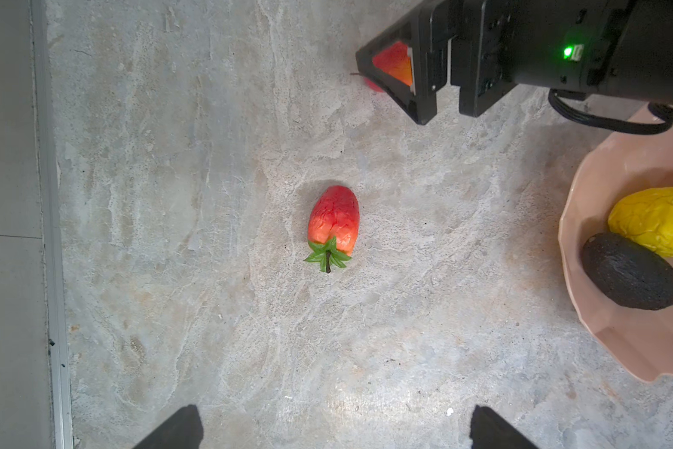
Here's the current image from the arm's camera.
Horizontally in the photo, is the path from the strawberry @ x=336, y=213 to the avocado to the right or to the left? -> right
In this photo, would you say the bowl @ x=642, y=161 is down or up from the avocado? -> up
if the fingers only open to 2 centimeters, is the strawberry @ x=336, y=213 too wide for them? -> yes
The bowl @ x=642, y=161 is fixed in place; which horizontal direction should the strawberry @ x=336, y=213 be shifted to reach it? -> right
